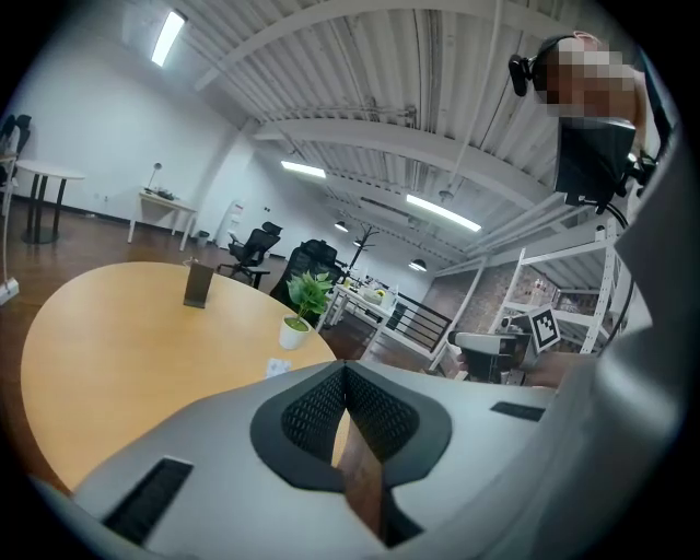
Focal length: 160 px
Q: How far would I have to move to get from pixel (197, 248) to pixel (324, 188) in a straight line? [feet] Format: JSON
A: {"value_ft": 13.8}
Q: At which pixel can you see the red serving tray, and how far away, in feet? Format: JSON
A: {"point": null, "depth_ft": null}
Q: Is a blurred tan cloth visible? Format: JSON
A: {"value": false}
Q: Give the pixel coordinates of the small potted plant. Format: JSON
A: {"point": [302, 307]}
